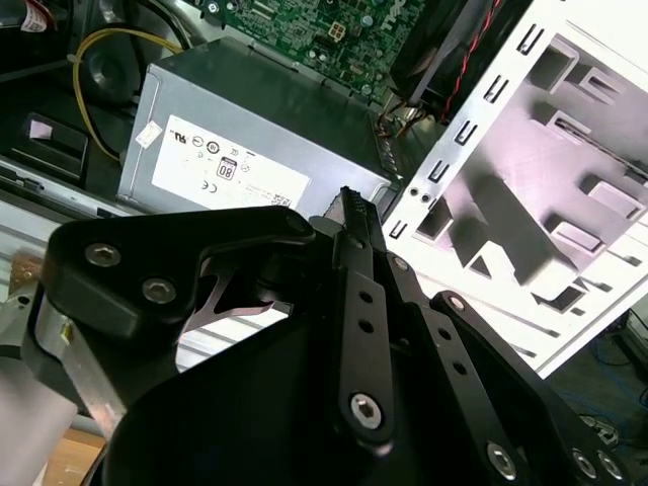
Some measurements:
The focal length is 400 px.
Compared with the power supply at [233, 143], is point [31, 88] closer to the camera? No.
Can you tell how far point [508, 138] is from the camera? 351 millimeters.
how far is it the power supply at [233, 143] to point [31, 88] 219 millimeters.
